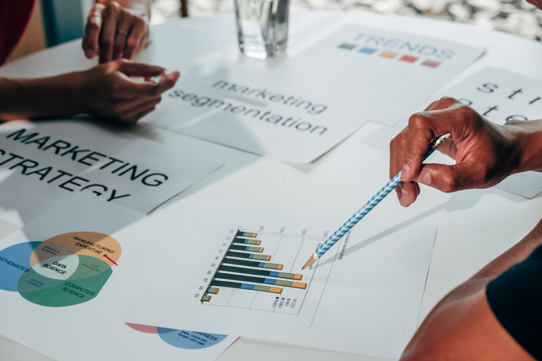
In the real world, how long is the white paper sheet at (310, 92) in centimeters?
approximately 27.0 centimetres
